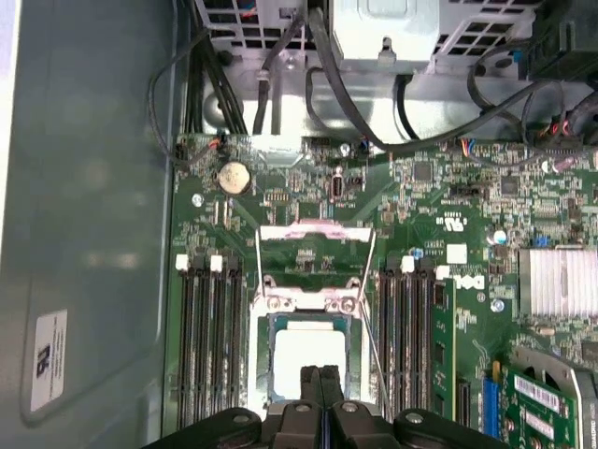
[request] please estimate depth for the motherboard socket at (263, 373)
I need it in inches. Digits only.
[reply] 9.1
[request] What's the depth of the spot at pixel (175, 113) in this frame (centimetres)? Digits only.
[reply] 24.5
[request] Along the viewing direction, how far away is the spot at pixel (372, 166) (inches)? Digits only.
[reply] 9.6
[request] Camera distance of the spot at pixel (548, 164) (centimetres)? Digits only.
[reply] 24.6
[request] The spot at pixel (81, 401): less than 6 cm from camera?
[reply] nope
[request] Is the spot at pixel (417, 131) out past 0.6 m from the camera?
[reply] nope
